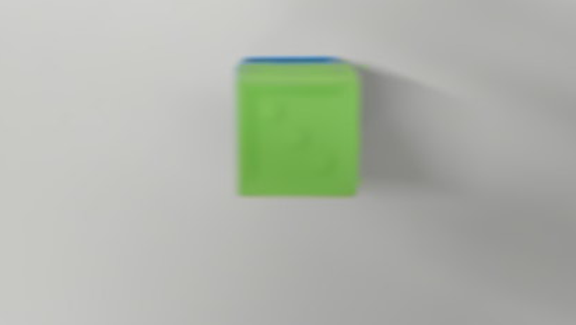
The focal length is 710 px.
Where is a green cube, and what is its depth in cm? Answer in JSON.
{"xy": [298, 102], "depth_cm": 30.1}
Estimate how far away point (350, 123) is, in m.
0.303
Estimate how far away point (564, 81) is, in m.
0.401
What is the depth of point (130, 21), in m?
0.393
